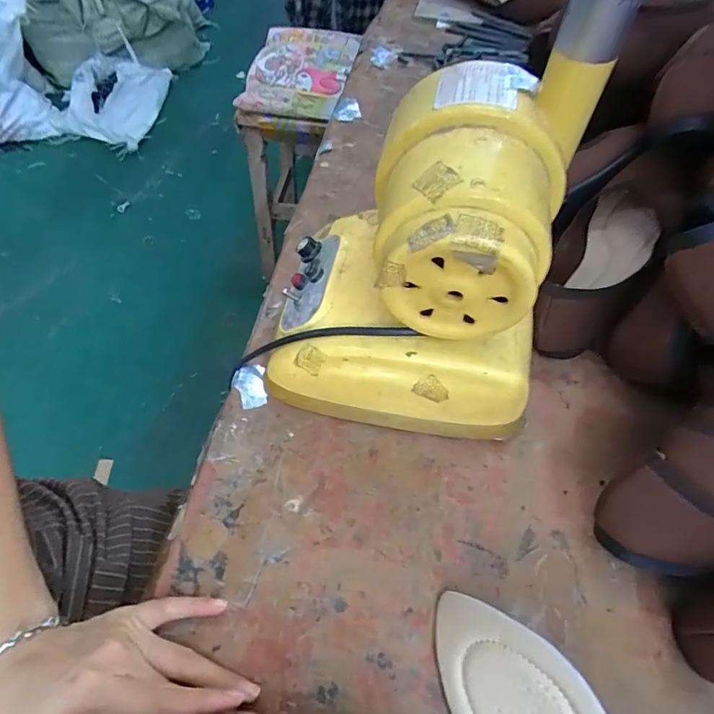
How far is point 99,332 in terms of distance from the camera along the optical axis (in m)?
1.287

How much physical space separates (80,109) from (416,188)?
2.001 meters

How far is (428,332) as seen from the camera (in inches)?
12.43

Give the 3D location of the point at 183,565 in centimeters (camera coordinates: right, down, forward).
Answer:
(-12.1, 14.5, 33.3)

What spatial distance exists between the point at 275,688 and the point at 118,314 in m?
1.249

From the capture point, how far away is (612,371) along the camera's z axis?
0.418 metres

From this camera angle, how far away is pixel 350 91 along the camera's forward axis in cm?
65.8

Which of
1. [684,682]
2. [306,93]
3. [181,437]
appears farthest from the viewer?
[181,437]

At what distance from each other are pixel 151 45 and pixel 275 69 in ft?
5.079

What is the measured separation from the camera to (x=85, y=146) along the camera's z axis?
174.9 cm

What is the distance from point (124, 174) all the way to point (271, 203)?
866 mm

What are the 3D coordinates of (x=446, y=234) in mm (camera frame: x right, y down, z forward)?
(47, -64, 247)

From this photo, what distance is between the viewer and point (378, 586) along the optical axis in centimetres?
32.8

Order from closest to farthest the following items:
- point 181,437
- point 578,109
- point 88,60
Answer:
1. point 578,109
2. point 181,437
3. point 88,60

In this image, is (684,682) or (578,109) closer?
(578,109)

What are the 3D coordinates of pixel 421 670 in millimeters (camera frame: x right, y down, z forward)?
(41, 197, 300)

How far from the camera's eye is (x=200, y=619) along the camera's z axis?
1.032 feet

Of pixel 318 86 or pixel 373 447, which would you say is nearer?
pixel 373 447

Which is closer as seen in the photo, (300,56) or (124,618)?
(124,618)

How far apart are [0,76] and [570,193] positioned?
198.2 cm

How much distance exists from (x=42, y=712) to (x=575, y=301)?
43.2 centimetres

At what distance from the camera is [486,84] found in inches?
11.29

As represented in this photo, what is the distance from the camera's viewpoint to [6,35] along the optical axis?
60.13 inches
